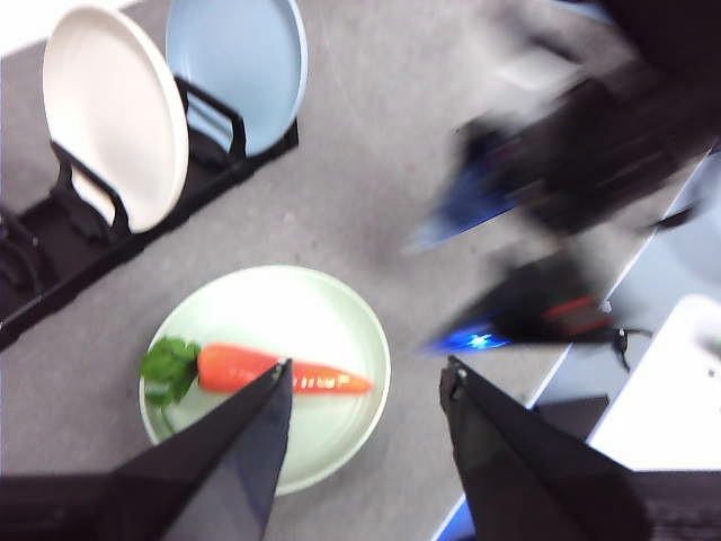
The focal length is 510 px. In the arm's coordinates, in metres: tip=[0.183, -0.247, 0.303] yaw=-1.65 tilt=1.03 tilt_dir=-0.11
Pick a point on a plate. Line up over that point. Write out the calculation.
Plate: pixel (283, 310)
Where the gripper would land: below the picture
Error right in the picture ≈ -0.067 m
Error up in the picture ≈ 0.205 m
Picture right, in the arm's axes = (cos(yaw), sin(yaw)) = (cos(-1.65), sin(-1.65)) = (-0.079, -0.997)
Picture up, in the arm's axes = (-sin(yaw), cos(yaw)) = (0.997, -0.079)
Move = error right × picture right + error up × picture up = -0.067 × (-0.079, -0.997) + 0.205 × (0.997, -0.079) = (0.210, 0.051) m
New position = tip + move = (0.183, -0.247) + (0.210, 0.051) = (0.393, -0.196) m
Length of the move = √(0.210² + 0.051²) = 0.216 m
Already lined up (within 0.02 m)? 0.216 ≥ 0.02, so no
